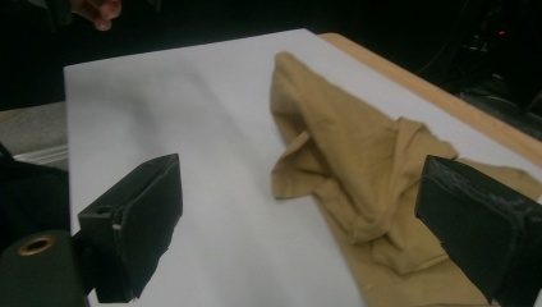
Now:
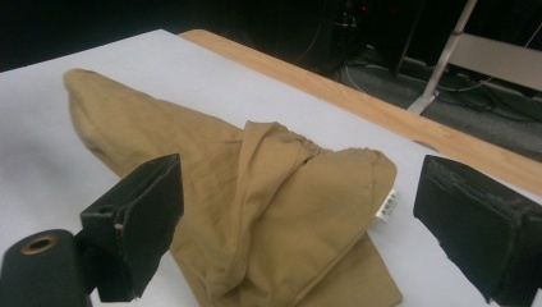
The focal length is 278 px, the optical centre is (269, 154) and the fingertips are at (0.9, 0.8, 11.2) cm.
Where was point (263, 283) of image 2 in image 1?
[401, 242]
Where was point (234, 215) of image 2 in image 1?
[389, 183]
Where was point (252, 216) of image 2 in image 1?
[401, 188]
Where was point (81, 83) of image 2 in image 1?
[289, 62]
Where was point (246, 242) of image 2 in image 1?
[394, 205]
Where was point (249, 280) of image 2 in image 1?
[388, 237]
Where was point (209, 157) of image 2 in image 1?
[373, 136]
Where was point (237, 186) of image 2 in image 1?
[393, 162]
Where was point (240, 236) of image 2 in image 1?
[391, 199]
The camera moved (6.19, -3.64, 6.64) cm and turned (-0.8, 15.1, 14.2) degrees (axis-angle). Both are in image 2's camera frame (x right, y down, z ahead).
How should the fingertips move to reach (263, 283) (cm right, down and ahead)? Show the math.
Same point in image 1: (401, 242)
Lens distortion: small
Without the rotation = (401, 242) rotated by (0.8, -15.1, -14.2) degrees = (335, 207)
Disparity in y = 207 − 283 = -76 px
Pixels from centre = 207 − 154 = 53 px
Depth = (focal length × move down − pixels from centre × move ahead) ÷ disparity = (278 × (-3.64) − 53 × 6.64) ÷ (-76) = (-1011.92 − 351.92) ÷ (-76) = -1363.84 ÷ (-76) = 17.9 cm
Right of the camera = (x − centre x) × depth ÷ focal length = (263 − 269) × 17.9 ÷ 278 = -0.4 cm
Down from the camera = (y − centre y) × depth ÷ focal length = (283 − 154) × 17.9 ÷ 278 = 8.3 cm
Offset = (right, down, depth) − fingertips = (-0.4, 8.3, 17.9) − (0.9, 0.8, 11.2) = (-1.3, 7.5, 6.7) cm
Is that point where the fingertips would close? no
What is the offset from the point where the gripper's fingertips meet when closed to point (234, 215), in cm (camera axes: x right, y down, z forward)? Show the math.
Same point in image 1: (389, 183)
Lens distortion: small
Without the rotation = (389, 183) rotated by (0.8, -15.1, -14.2) degrees = (313, 158)
Disparity in x = 313 − 234 = 79 px
Pixels from centre = 313 − 269 = 44 px
Depth = (focal length × move right − pixels from centre × move ahead) ÷ disparity = (278 × 6.19 − 44 × 6.64) ÷ 79 = (1720.82 − 292.16) ÷ 79 = 1428.66 ÷ 79 = 18.1 cm
Right of the camera = (x − centre x) × depth ÷ focal length = (234 − 269) × 18.1 ÷ 278 = -2.3 cm
Down from the camera = (y − centre y) × depth ÷ focal length = (215 − 154) × 18.1 ÷ 278 = 4.0 cm
Offset = (right, down, depth) − fingertips = (-2.3, 4.0, 18.1) − (0.9, 0.8, 11.2) = (-3.2, 3.2, 6.9) cm
Is that point where the fingertips would close? no
